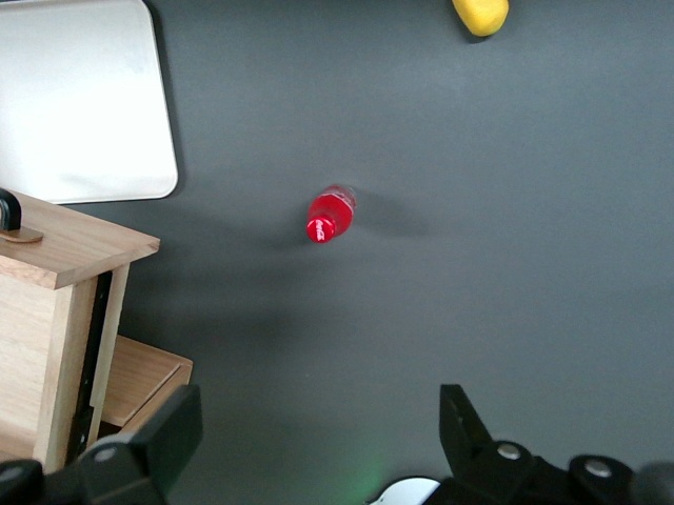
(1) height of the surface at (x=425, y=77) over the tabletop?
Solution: 0.000 m
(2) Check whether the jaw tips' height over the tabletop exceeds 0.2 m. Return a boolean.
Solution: True
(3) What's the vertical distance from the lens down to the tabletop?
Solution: 0.581 m
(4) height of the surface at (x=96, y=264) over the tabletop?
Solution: 0.267 m
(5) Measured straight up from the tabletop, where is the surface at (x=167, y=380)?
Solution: 0.069 m
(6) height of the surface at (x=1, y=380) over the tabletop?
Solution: 0.205 m
